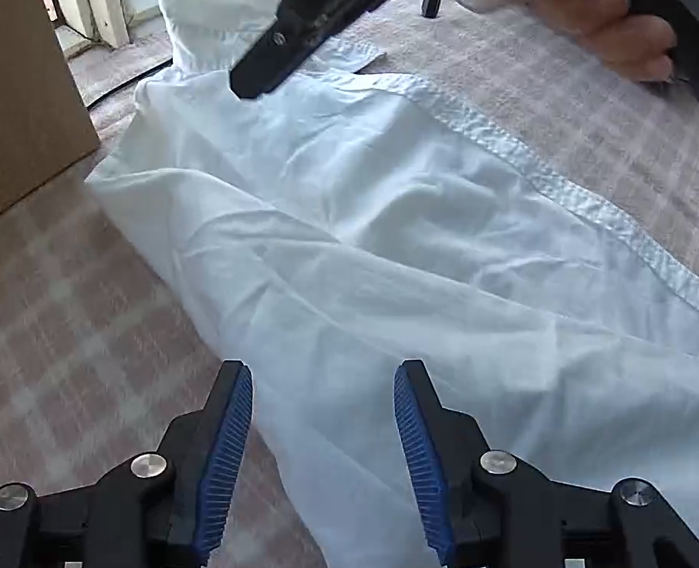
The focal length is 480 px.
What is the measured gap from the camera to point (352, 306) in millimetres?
193

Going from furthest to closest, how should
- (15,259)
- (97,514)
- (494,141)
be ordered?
(494,141) > (15,259) > (97,514)

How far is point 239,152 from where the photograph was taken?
0.251 metres

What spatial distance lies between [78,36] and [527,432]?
0.421m

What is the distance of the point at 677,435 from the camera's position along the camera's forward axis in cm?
19.5

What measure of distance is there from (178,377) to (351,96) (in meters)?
0.195

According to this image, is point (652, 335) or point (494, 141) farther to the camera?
point (494, 141)

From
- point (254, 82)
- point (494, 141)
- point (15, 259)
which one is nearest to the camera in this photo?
point (254, 82)

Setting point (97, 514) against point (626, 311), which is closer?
point (97, 514)

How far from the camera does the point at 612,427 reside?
18.5 cm

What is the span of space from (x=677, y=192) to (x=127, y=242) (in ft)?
1.254

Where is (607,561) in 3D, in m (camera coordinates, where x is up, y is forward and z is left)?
(-0.052, 0.067, -0.048)

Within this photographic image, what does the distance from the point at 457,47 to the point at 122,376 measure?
34.7 centimetres

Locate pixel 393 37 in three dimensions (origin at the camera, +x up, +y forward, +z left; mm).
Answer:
(201, 350, -38)

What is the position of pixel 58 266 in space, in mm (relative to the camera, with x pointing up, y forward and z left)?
(7, 222, 157)

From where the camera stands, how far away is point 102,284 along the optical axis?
220 millimetres

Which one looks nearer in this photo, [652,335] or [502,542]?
[502,542]

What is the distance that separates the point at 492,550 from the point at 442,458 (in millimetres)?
22

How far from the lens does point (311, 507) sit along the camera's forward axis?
155 millimetres

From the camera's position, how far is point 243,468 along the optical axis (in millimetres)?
186

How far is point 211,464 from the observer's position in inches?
3.29

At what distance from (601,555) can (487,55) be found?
0.378 m

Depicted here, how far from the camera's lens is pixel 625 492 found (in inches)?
2.82
